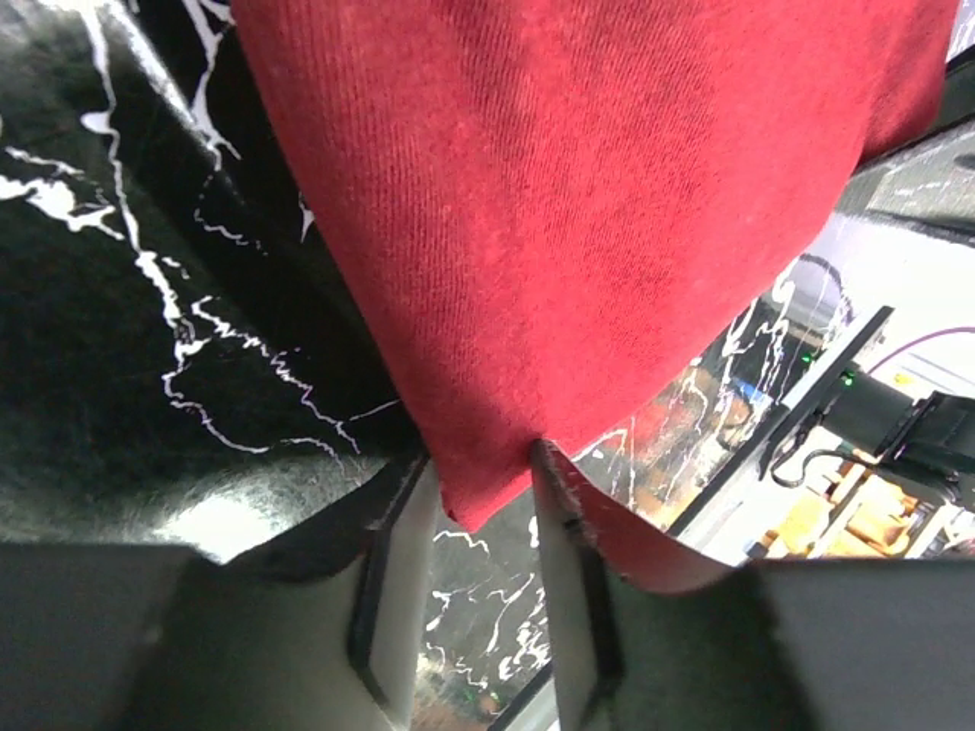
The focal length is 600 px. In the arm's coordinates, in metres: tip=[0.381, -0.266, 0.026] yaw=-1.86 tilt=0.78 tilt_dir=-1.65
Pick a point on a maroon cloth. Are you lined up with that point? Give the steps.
Maroon cloth: pixel (553, 189)
Where the gripper would land if lowered straight down: (482, 448)
Error right in the picture ≈ 0.013 m
Error up in the picture ≈ 0.065 m
Picture right, in the arm's axes = (cos(yaw), sin(yaw)) = (cos(-1.86), sin(-1.86)) = (-0.285, -0.958)
Picture up, in the arm's axes = (-sin(yaw), cos(yaw)) = (0.958, -0.285)
Move = error right * picture right + error up * picture up = 0.013 * (-0.285, -0.958) + 0.065 * (0.958, -0.285) = (0.059, -0.031) m
Target = tip + move = (0.381, -0.266) + (0.059, -0.031) = (0.440, -0.297) m
Distance to move = sqrt(0.059^2 + (-0.031)^2) = 0.067 m
Lined up (within 0.02 m)? 0.067 >= 0.02, so no
